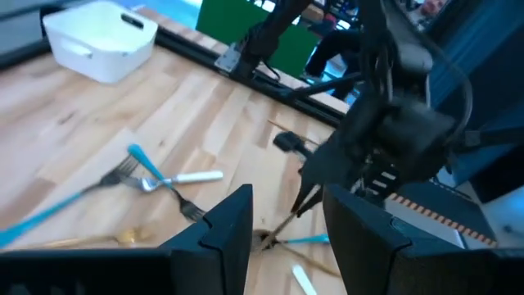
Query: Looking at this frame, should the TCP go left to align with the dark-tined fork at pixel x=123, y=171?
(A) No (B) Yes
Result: B
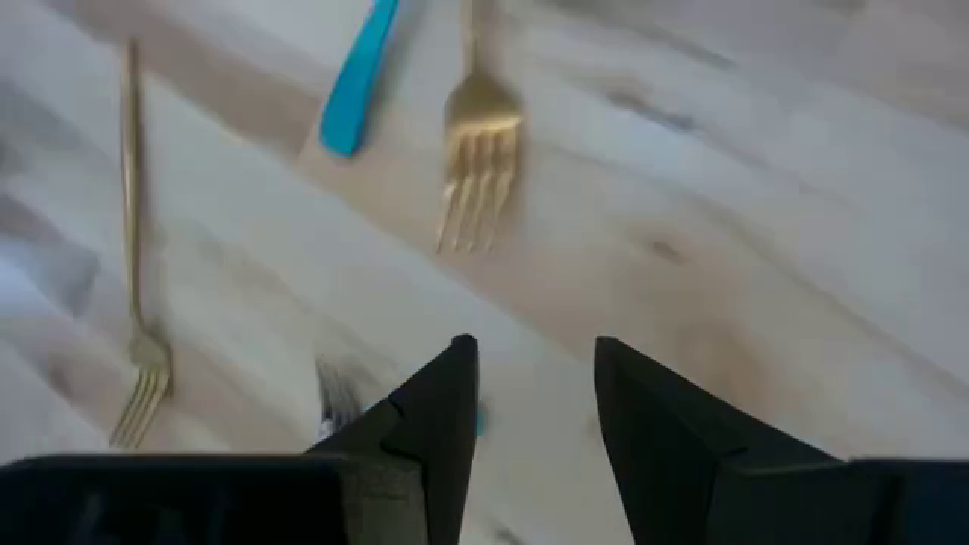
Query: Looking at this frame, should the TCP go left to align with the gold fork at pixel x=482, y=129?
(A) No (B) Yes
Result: B
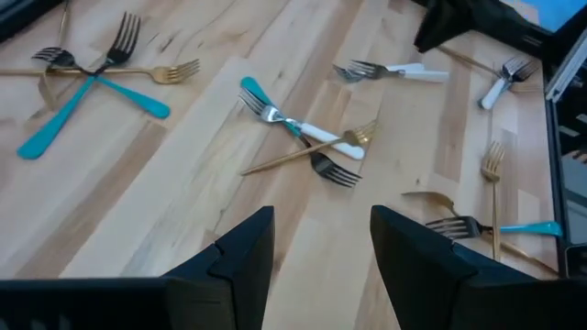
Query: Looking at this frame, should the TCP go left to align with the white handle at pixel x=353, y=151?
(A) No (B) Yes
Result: A
